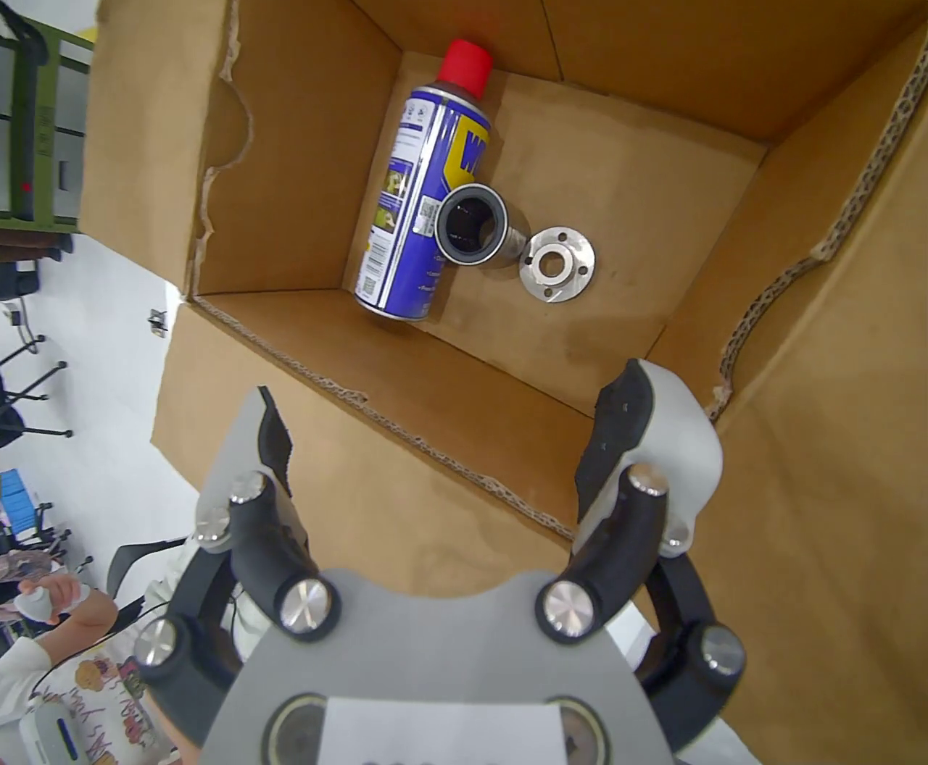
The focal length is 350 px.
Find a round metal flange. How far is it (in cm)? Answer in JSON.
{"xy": [557, 263], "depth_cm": 27.2}
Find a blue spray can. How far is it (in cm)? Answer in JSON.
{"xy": [419, 211], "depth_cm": 24.7}
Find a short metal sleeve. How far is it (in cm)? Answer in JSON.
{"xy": [474, 230], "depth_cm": 25.6}
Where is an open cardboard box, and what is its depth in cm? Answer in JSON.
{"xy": [651, 86], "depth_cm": 20.3}
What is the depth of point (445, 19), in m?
0.22
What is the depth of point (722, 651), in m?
0.06
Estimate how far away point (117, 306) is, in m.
1.74
